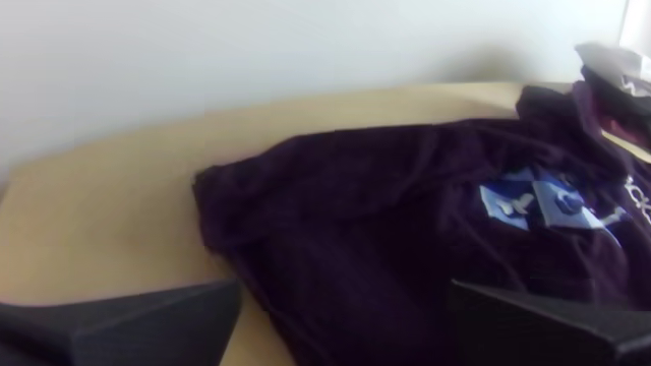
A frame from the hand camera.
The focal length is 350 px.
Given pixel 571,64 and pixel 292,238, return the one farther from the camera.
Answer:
pixel 571,64
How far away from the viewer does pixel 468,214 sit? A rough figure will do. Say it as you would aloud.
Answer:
thirty centimetres
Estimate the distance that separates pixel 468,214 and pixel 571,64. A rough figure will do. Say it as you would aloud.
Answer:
eighty-three centimetres
